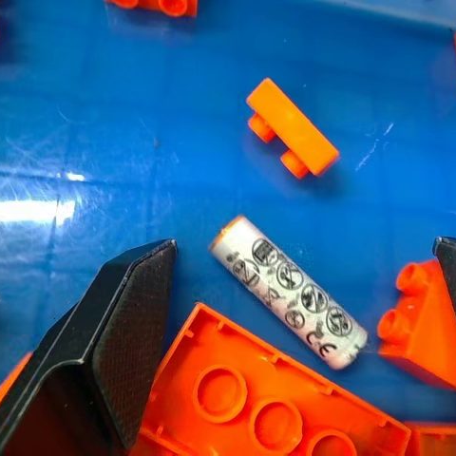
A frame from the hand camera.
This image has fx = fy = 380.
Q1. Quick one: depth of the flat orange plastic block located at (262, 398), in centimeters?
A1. 9.4 centimeters

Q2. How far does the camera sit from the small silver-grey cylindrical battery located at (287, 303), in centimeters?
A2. 10.1 centimeters

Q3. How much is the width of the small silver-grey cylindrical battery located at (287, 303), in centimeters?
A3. 1.4 centimeters

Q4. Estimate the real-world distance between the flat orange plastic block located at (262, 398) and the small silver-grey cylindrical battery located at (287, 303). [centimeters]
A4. 2.5 centimeters

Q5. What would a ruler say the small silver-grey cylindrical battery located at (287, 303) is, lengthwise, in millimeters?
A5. 50 millimeters

